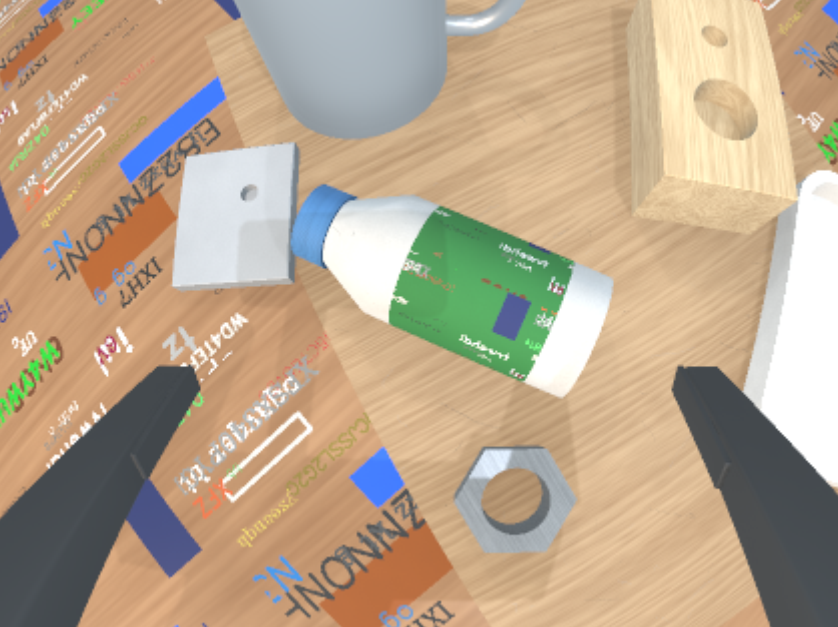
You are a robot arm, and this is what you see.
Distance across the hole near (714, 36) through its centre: 1.3 cm
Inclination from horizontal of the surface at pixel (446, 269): 7°
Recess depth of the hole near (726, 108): 1.8 cm
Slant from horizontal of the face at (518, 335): 33°
